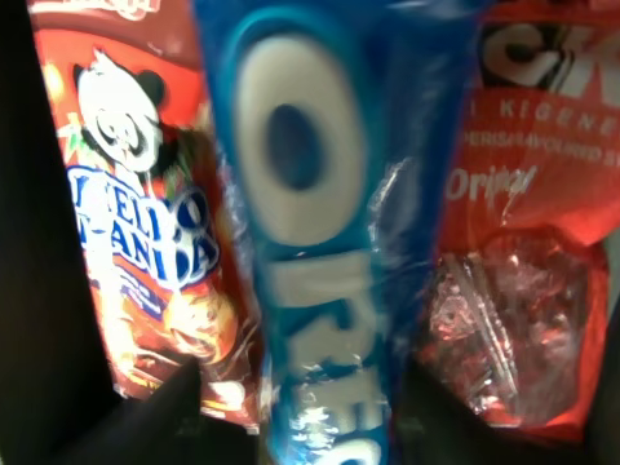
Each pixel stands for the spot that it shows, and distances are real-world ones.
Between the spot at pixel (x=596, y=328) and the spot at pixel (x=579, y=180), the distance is 54 millimeters.
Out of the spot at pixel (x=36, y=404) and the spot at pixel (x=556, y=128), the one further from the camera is the spot at pixel (x=36, y=404).
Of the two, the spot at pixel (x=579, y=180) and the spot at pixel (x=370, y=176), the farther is the spot at pixel (x=579, y=180).
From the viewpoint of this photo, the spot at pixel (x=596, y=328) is 128 millimeters away.
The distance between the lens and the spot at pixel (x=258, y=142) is 72 millimeters.
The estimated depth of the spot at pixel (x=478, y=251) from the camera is 113 millimeters.
